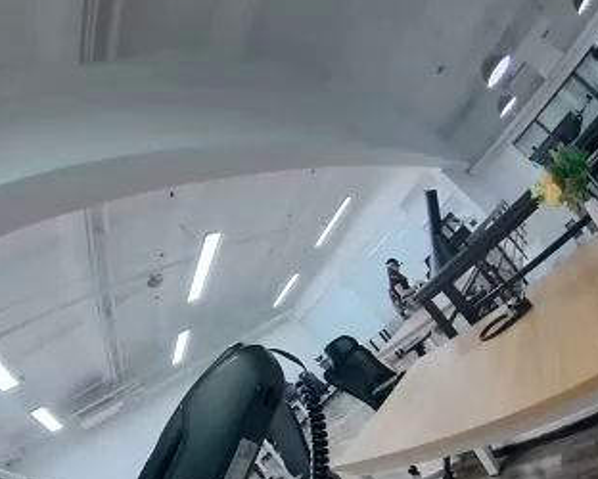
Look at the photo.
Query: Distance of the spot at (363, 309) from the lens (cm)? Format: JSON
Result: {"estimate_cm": 547.0}
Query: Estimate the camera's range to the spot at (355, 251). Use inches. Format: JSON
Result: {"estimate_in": 231.5}
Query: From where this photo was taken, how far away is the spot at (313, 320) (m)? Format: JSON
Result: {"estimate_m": 5.791}
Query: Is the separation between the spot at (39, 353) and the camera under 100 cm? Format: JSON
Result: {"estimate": false}
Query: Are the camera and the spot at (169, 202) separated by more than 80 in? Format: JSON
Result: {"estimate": true}
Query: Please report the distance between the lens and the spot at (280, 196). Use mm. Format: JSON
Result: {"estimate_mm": 4644}
